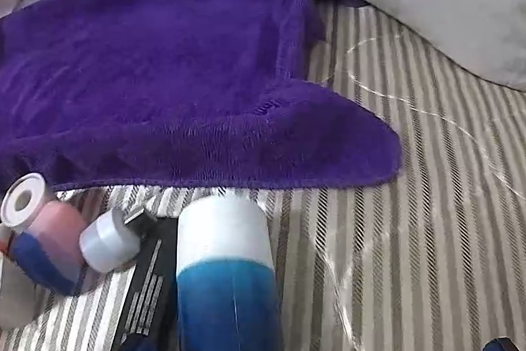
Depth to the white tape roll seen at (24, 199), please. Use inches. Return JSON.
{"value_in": 5.7}
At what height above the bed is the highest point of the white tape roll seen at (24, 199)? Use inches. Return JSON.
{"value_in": 1.2}
